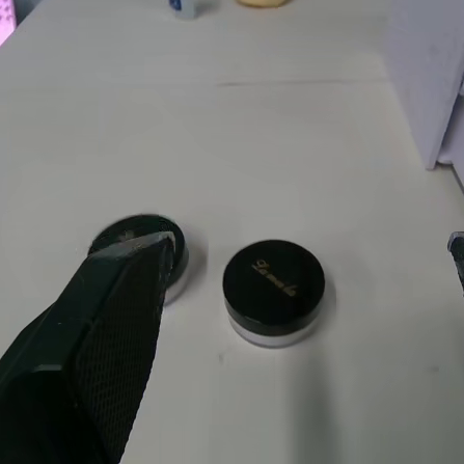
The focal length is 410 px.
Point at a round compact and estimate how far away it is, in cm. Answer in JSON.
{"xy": [273, 282], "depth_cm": 20.7}
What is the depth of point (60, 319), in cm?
6.2
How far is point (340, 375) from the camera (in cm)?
19.5
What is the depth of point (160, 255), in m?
0.091
